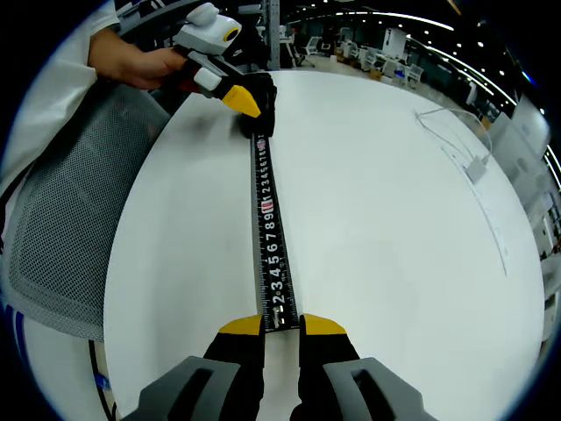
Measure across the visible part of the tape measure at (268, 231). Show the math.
Real size ≈ 2.5 cm
Endpoints: (253, 234), (282, 230)
Apparent size = √((282 - 253)² + (234 - 230)²) = 29 px
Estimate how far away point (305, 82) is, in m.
0.379
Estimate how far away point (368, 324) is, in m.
0.124
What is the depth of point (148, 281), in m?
0.134
